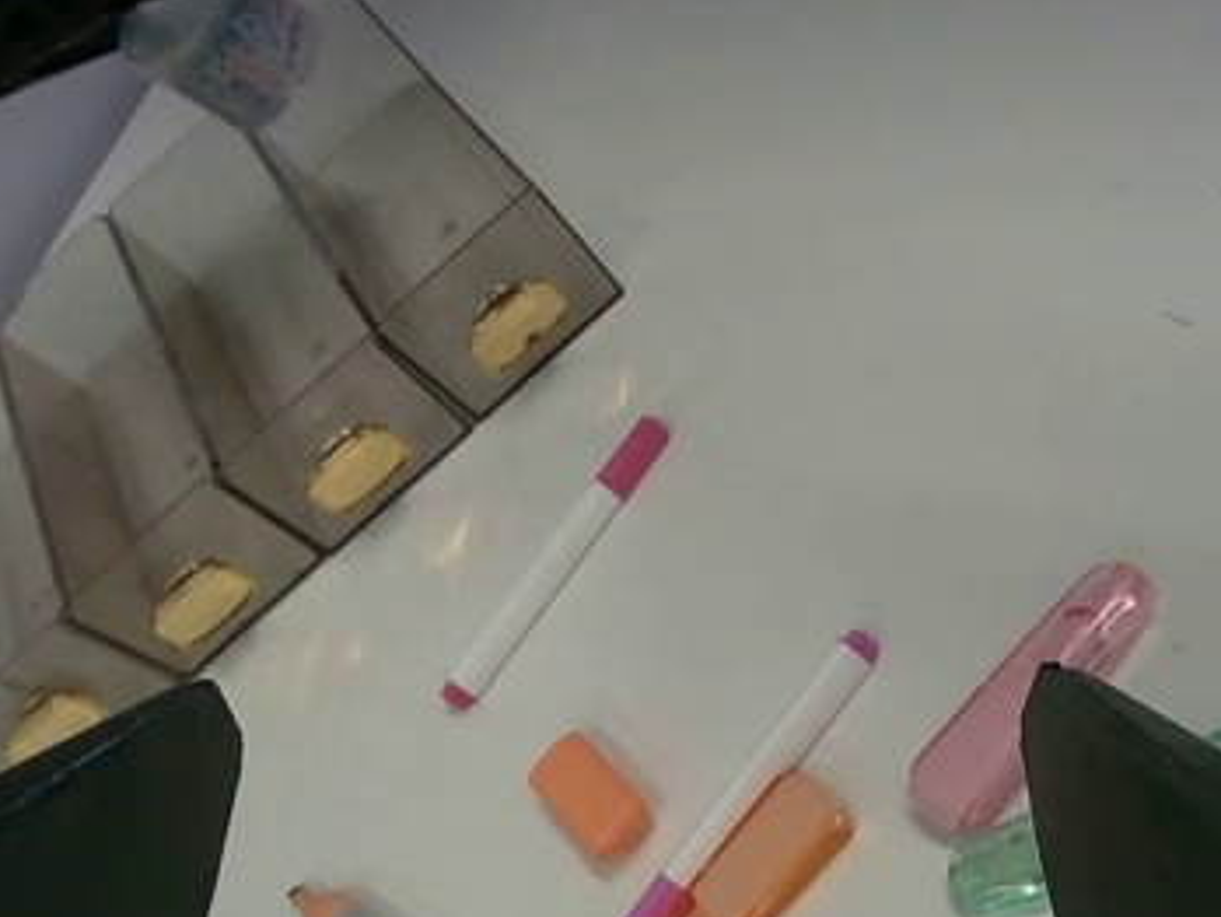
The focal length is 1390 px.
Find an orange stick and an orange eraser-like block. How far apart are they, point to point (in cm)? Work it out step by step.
Orange stick: at (739, 904), depth ~ 38.4 cm
Orange eraser-like block: at (589, 792), depth ~ 42.2 cm
Gap across the image ~ 5.0 cm
Depth gap = 42.2 - 38.4 = 3.8 cm
Distance = sqrt(gap across the image**2 + depth gap**2) = sqrt(5.0**2 + 3.8**2) = 6.3 cm
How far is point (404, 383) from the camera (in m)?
0.51
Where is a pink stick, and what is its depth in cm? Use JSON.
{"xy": [988, 740], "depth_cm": 37.2}
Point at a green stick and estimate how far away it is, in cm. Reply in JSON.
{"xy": [1002, 880], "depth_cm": 35.6}
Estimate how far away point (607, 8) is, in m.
0.63
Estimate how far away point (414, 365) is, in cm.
50.9
